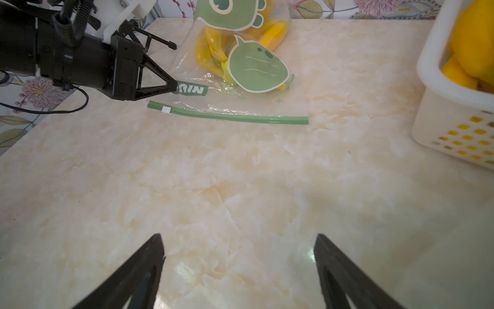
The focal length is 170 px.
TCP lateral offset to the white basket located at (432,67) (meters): 0.16 right
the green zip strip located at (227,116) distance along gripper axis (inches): 10
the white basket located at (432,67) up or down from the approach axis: up
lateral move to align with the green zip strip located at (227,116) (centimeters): 3 left
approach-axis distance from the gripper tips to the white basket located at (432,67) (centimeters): 10
